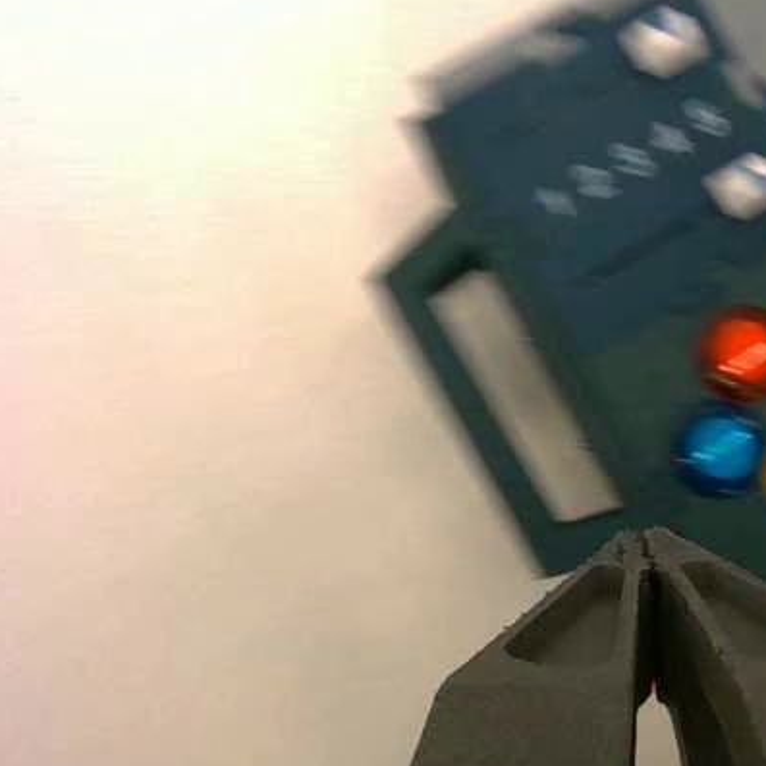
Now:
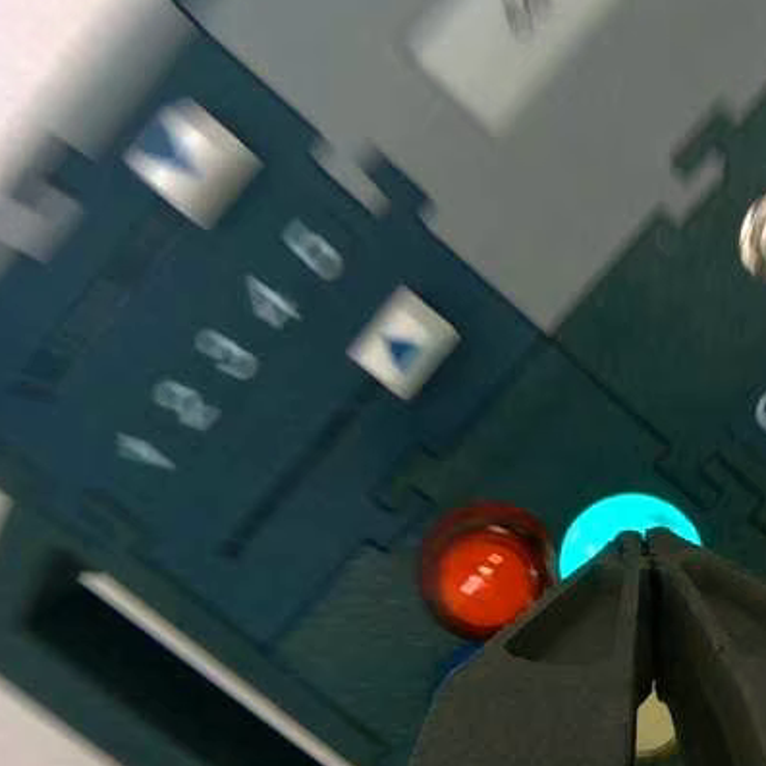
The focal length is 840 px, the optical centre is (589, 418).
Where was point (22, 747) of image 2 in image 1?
[259, 458]
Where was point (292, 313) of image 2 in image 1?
[688, 148]
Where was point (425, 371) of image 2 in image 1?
[755, 210]
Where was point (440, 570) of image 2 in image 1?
[716, 343]
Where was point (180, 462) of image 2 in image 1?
[580, 214]
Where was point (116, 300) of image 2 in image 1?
[577, 107]
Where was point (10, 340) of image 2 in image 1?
[503, 108]
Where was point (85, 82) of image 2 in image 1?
out of view
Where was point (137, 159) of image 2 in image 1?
[624, 33]
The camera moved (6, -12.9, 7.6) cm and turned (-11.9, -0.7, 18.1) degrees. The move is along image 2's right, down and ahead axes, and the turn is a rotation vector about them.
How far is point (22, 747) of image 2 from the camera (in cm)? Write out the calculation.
In image 1: (259, 458)
Lens distortion: too large to triangulate
Estimated depth ≈ 28.9 cm
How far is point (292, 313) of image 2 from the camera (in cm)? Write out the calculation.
In image 1: (688, 148)
Lens distortion: small
With the camera's turn undone = (688, 148) rotated by (11.9, 0.7, -18.1) degrees = (582, -81)
Shift in y = -81 − 313 = -394 px
Pixels from centre = -81 − 418 = -499 px
Depth = (focal length × move down − pixels from centre × move ahead) ÷ shift = (840 × (-12.9) − (-499) × 7.6) ÷ (-394) = (-10836 − (-3792.4)) ÷ (-394) = -7043.6 ÷ (-394) = 17.9 cm
